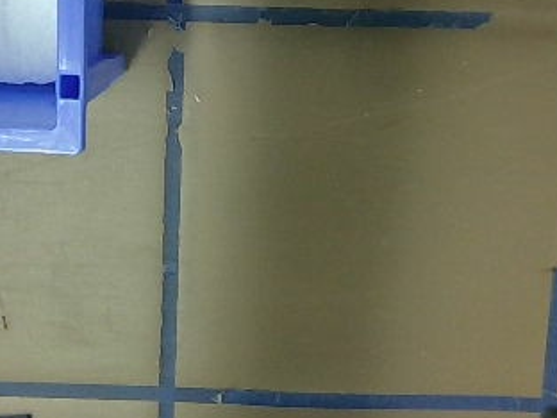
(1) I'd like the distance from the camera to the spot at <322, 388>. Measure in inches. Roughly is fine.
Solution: About 21 in.
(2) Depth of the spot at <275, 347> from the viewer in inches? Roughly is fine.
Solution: Around 21 in.
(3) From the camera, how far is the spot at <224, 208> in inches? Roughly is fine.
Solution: About 20 in from the camera.
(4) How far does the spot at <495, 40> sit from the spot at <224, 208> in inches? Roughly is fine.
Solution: ~7 in
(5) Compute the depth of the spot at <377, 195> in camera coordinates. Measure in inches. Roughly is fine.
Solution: Its depth is about 20 in.
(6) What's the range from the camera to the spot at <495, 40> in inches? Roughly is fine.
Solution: About 19 in from the camera.
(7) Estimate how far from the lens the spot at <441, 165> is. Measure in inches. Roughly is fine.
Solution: The spot at <441, 165> sits about 20 in away.
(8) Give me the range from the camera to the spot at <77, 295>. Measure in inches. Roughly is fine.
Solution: 20 in from the camera.
